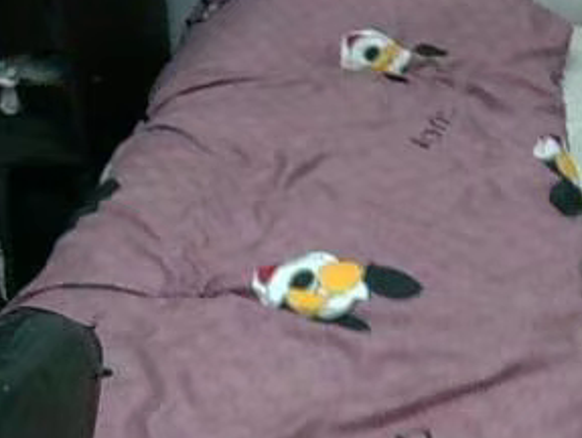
The spot at 364,325 nearer to the lens than the spot at 418,86? Yep.
Is the distance from the camera to the spot at 510,147 smaller than the distance from the camera to the spot at 84,21? Yep.
I want to know how far the spot at 432,284 is from the camera. I need it in metres. Answer in a sentence. The z-distance from the camera to the spot at 432,284 is 0.687 m.
Is the spot at 479,230 nearer to the camera than the spot at 459,21, or the other way round? Answer in a sentence. Measured from the camera, the closer of the spot at 459,21 and the spot at 479,230 is the spot at 479,230.
Distance between the spot at 418,86 and the spot at 459,21 please
I need it in metres. Answer in a sentence. The distance of the spot at 418,86 from the spot at 459,21 is about 0.153 m.
